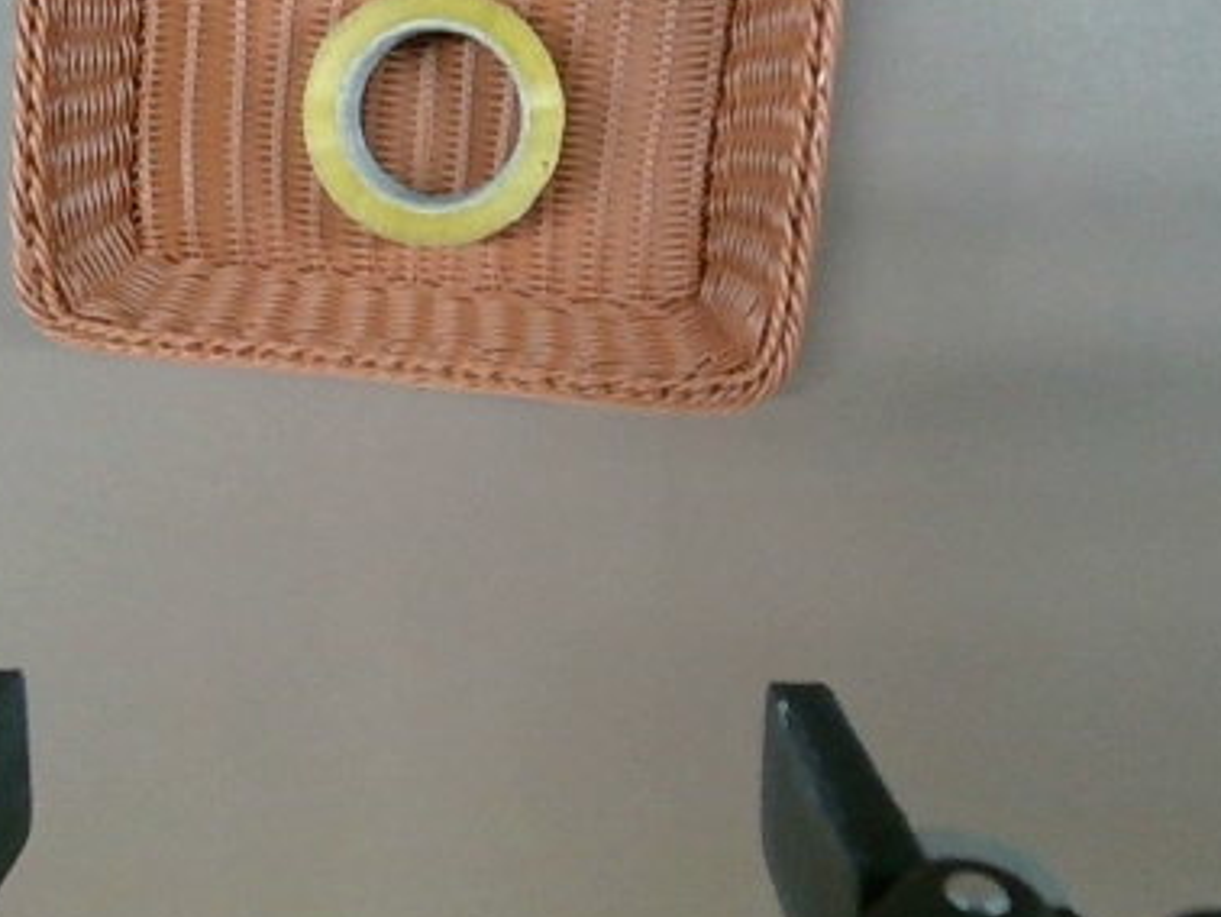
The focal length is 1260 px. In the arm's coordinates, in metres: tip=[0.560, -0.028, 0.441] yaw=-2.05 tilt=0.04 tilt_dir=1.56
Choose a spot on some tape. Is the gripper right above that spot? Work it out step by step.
Tape: pixel (398, 214)
Where the gripper would land: (490, 315)
Offset right in the image: about -0.039 m
Offset up in the image: about 0.049 m
Image right, in the arm's axes = (cos(yaw), sin(yaw)) = (cos(-2.05), sin(-2.05)) = (-0.461, -0.887)
Image up, in the arm's axes = (-sin(yaw), cos(yaw)) = (0.887, -0.461)
Move = offset right * image right + offset up * image up = -0.039 * (-0.461, -0.887) + 0.049 * (0.887, -0.461) = (0.061, 0.012) m
Target = tip + move = (0.560, -0.028) + (0.061, 0.012) = (0.621, -0.016) m
Distance to move = sqrt(0.061^2 + 0.012^2) = 0.062 m
Lined up (within 0.02 m)? 0.062 >= 0.02, so no
